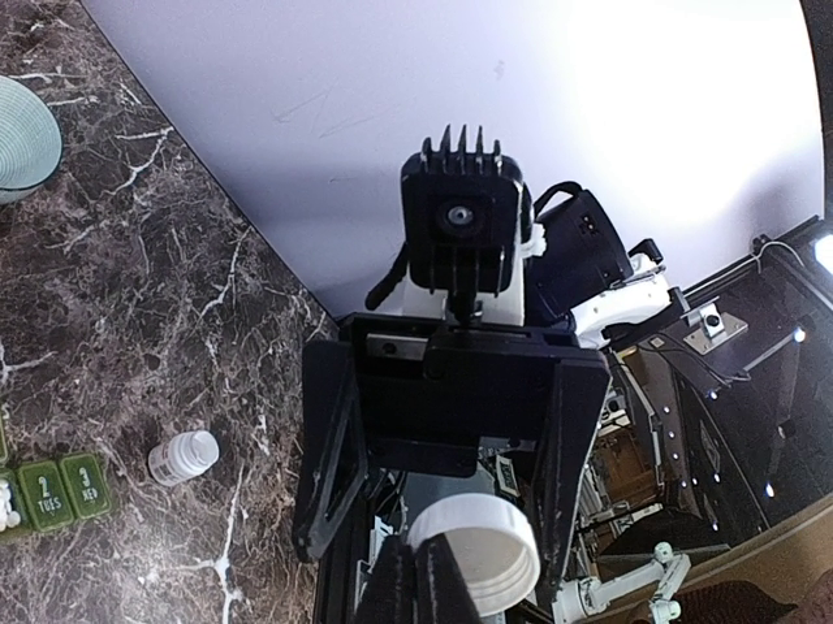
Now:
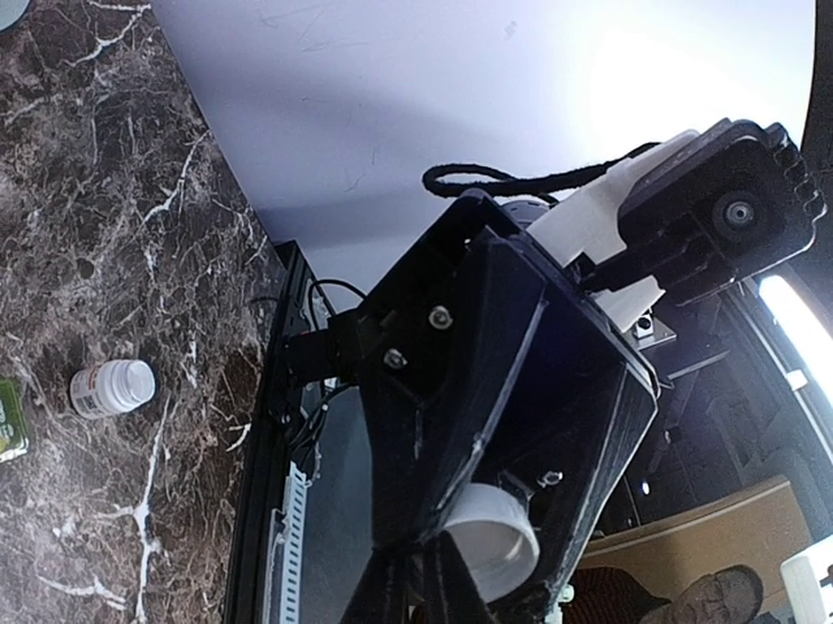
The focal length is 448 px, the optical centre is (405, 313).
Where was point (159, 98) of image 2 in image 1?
[197, 206]
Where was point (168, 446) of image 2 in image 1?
[245, 507]
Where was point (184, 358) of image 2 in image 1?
[254, 430]
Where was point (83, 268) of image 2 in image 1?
[150, 361]
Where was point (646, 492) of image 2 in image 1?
[770, 494]
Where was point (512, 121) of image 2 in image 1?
[527, 155]
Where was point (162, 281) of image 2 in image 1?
[225, 365]
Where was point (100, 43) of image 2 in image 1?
[134, 170]
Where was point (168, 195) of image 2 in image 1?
[221, 290]
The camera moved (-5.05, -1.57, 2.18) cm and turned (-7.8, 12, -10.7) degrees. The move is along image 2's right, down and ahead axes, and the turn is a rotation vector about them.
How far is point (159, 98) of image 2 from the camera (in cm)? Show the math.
In image 1: (197, 206)
Lens distortion: too large to triangulate
Depth ≈ 37.7 cm
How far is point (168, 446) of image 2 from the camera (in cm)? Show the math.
In image 1: (245, 507)
Lens distortion: too large to triangulate
Depth ≈ 30.7 cm
